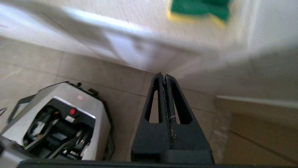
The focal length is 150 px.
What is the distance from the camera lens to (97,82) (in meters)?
1.04

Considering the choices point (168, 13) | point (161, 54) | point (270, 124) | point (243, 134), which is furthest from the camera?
point (243, 134)

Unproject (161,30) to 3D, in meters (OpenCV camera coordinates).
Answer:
(0.020, -0.091, 0.252)

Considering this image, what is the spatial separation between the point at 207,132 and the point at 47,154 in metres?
0.96

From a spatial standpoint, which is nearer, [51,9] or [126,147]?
[51,9]

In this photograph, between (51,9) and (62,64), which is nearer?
(51,9)

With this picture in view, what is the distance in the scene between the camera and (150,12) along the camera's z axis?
0.829ft

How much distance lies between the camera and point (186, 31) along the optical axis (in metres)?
0.25

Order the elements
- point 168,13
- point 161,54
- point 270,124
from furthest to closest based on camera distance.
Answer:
point 270,124
point 161,54
point 168,13

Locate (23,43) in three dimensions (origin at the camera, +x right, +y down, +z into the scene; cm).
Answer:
(-85.9, -28.1, 101.2)

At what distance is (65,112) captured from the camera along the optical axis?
0.81 m

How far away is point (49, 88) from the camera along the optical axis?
813 mm

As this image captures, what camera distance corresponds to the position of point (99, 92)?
1.03 metres

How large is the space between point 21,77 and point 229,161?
1512 millimetres

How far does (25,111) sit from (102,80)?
45.3cm

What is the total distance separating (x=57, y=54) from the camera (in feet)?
3.37

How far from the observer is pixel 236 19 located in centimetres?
25.3

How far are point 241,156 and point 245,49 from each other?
93.2 cm

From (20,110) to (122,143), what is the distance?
2.020 ft

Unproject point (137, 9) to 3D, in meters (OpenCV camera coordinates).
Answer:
(-0.019, -0.127, 0.251)

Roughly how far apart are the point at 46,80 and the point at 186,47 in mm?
1065

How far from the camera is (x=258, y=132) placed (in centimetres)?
83.0

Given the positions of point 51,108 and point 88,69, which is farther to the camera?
point 88,69
